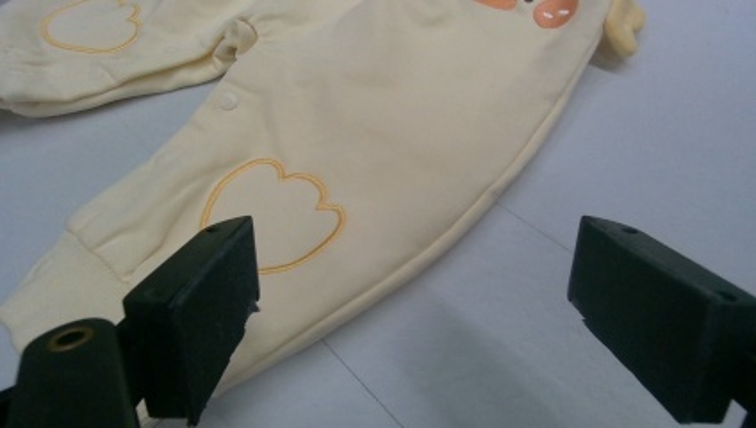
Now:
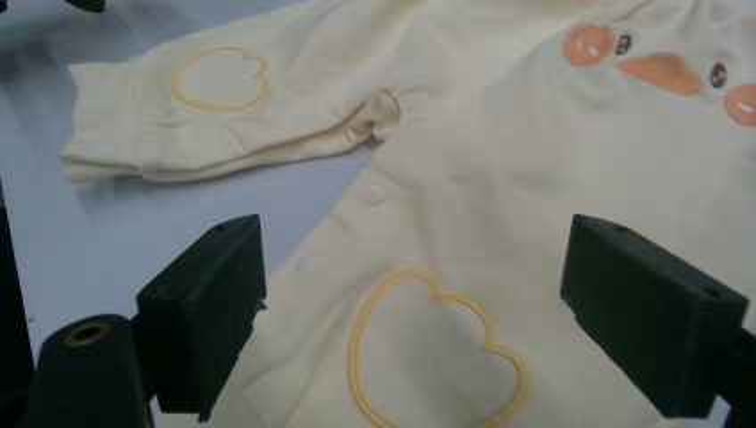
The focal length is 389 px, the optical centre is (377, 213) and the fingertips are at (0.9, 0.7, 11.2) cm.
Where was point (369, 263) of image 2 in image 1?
[222, 154]
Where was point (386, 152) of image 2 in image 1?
[240, 67]
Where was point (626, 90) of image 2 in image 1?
[457, 7]
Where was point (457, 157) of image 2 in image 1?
[304, 67]
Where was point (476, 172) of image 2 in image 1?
[320, 76]
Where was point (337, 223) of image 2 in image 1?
[195, 127]
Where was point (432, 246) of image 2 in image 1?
[279, 138]
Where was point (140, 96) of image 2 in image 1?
[5, 39]
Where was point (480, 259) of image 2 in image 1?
[319, 143]
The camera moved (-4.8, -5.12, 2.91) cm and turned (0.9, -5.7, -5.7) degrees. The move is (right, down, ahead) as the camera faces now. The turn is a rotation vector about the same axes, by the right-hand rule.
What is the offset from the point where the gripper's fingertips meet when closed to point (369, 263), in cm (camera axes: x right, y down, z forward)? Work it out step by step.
Same point in image 1: (222, 154)
Lens distortion: small
Corrected for the turn = (222, 154) rotated by (-0.9, 5.7, 5.7) degrees = (272, 149)
Shift in y = 149 - 263 = -114 px
Pixels from centre = 149 - 213 = -64 px
Depth = (focal length × move down - pixels from centre × move ahead) / shift = (389 × (-5.12) - (-64) × 2.91) / (-114) = (-1991.68 - (-186.24)) / (-114) = -1805.44 / (-114) = 15.8 cm
Right of the camera = (x - centre x) × depth / focal length = (369 - 377) × 15.8 / 389 = -0.3 cm
Down from the camera = (y - centre y) × depth / focal length = (263 - 213) × 15.8 / 389 = 2.0 cm
Offset = (right, down, depth) - fingertips = (-0.3, 2.0, 15.8) - (0.9, 0.7, 11.2) = (-1.2, 1.3, 4.6) cm
Would closing now pinch that exact spot? no
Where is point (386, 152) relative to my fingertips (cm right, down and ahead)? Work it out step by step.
Same point in image 1: (240, 67)
Lens distortion: small
Corrected for the turn = (240, 67) rotated by (-0.9, 5.7, 5.7) degrees = (297, 67)
Shift in x = 297 - 386 = -89 px
Pixels from centre = 297 - 377 = -80 px
Depth = (focal length × move right - pixels from centre × move ahead) / shift = (389 × (-4.8) - (-80) × 2.91) / (-89) = (-1867.2 - (-232.8)) / (-89) = -1634.4 / (-89) = 18.4 cm
Right of the camera = (x - centre x) × depth / focal length = (386 - 377) × 18.4 / 389 = 0.4 cm
Down from the camera = (y - centre y) × depth / focal length = (152 - 213) × 18.4 / 389 = -2.9 cm
Offset = (right, down, depth) - fingertips = (0.4, -2.9, 18.4) - (0.9, 0.7, 11.2) = (-0.5, -3.6, 7.2) cm
Would closing now pinch that exact spot? no
